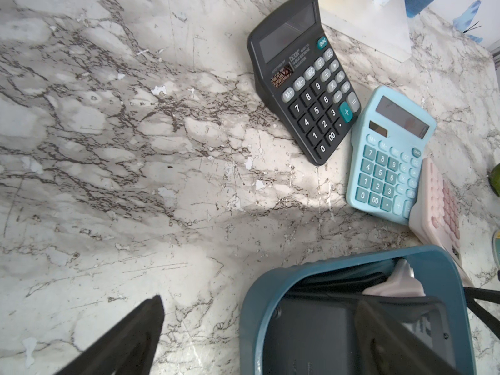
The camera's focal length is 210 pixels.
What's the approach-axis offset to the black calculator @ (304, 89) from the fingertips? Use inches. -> 7.6 in
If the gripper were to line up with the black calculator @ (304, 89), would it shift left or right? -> Right
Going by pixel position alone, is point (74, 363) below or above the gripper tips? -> Below
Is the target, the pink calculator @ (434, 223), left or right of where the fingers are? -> Right
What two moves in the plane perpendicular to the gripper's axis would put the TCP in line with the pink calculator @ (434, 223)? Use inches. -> Right by 8.6 in and down by 2.5 in
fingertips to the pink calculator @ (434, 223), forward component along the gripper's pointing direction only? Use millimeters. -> 153 mm
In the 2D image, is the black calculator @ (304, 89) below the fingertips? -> No
